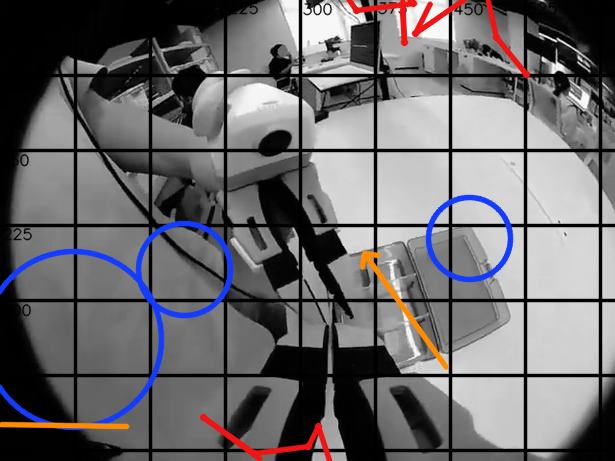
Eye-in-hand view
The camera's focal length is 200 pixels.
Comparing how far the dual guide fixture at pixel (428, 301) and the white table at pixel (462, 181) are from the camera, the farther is the white table.
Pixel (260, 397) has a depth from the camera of 4.7 cm.
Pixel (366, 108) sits 64.4 cm from the camera.
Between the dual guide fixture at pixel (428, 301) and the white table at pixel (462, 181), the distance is 29.0 cm.
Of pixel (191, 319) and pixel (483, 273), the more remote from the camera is pixel (483, 273).
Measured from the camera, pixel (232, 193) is 13.8 cm away.
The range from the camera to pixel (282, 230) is 18.3 cm.
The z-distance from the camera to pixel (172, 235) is 21.1 cm.
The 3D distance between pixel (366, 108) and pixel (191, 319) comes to 79.8 cm.
